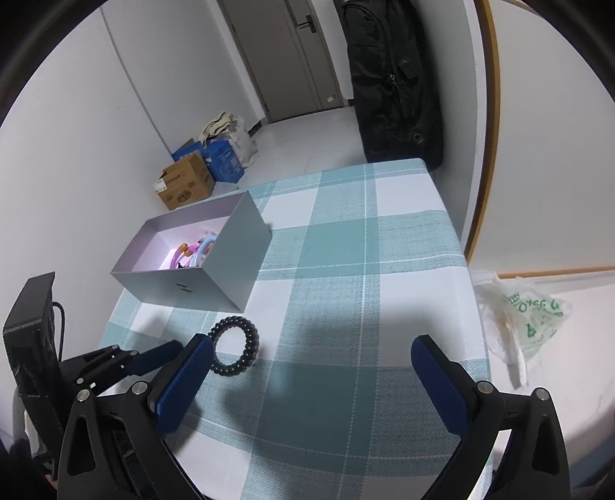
Tell me the distance from the camera to the black bag at [389, 77].
Answer:
11.1 in.
As seen in the photo, which lies farther from the camera: pixel [137, 132] or pixel [139, 236]?
Answer:
Pixel [137, 132].
distance from the black bag at [389, 77] to pixel [445, 158]?
Answer:
7.8 in.
Find the depth of pixel [445, 158].
Answer:
15.2 in.
Which is nearest the camera out of pixel [342, 265] and pixel [366, 149]?
Answer:
Pixel [342, 265].
